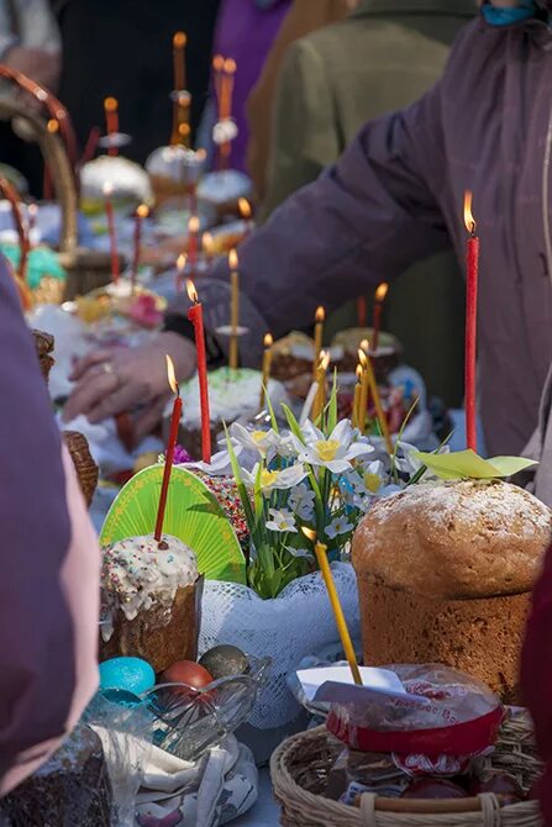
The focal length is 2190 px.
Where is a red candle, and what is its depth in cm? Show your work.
Pixel: (472, 321)
Opposite edges: (469, 193), (472, 449)
Size in pixels = sqrt((472 - 469)**2 + (449 - 193)**2) = 256 px
True size ~ 21.0 cm
Distance = focal length * true size / size in pixels = 2190 * 21.0 / 256 = 179.6 cm
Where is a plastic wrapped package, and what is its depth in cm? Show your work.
Pixel: (424, 721)
Opposite edges: (327, 727), (503, 716)
Size in pixels = sqrt((503 - 327)**2 + (727 - 716)**2) = 176 px
True size ~ 12.5 cm
Distance = focal length * true size / size in pixels = 2190 * 12.5 / 176 = 155.5 cm
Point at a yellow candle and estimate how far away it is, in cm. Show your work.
Pixel: (335, 605)
Opposite edges: (311, 528), (361, 685)
Size in pixels = sqrt((361 - 311)**2 + (685 - 528)**2) = 165 px
True size ~ 11.6 cm
Distance = focal length * true size / size in pixels = 2190 * 11.6 / 165 = 154.0 cm
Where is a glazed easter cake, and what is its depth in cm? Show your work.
Pixel: (150, 600)
Opposite edges: (146, 536), (157, 672)
Size in pixels = sqrt((157 - 146)**2 + (672 - 536)**2) = 136 px
True size ~ 10.9 cm
Distance = focal length * true size / size in pixels = 2190 * 10.9 / 136 = 175.5 cm
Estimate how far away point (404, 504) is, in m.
1.727
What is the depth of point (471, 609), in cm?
171.7
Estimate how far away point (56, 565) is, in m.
1.347
